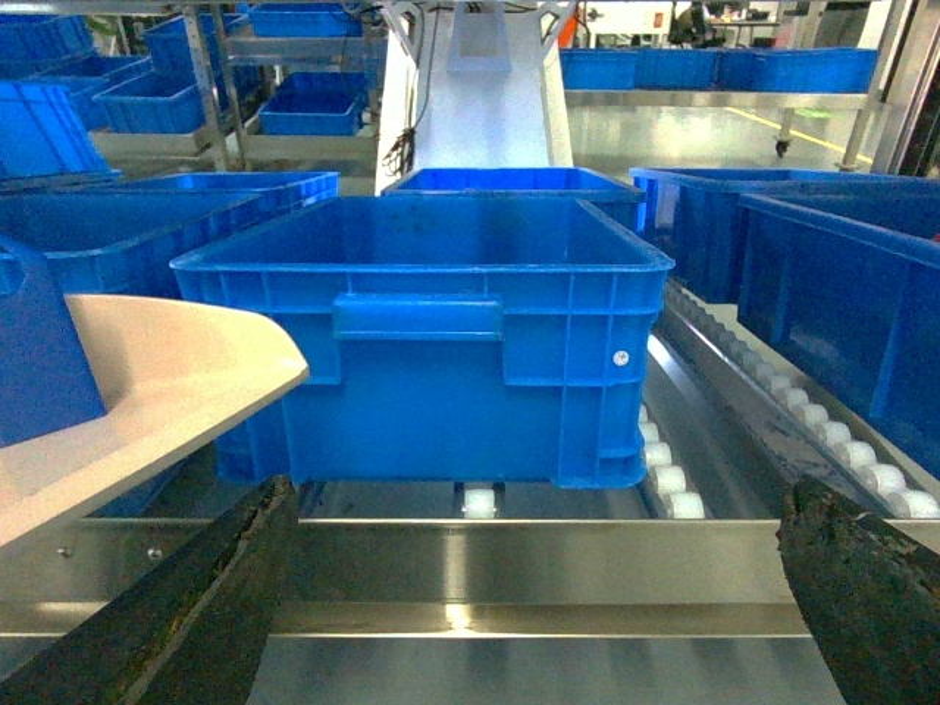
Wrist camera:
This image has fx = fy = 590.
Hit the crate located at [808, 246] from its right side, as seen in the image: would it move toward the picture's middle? yes
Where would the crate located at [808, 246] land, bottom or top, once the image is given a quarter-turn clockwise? bottom
